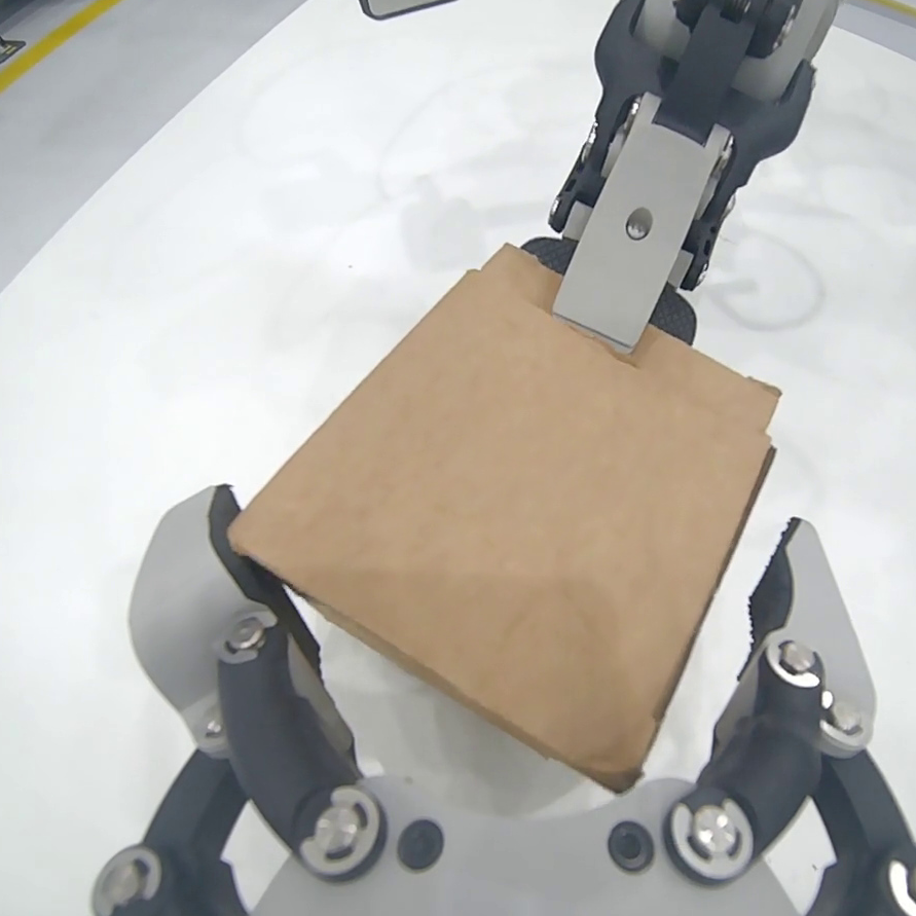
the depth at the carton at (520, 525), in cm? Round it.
Its depth is about 10 cm.
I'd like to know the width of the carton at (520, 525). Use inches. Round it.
3 in or so.
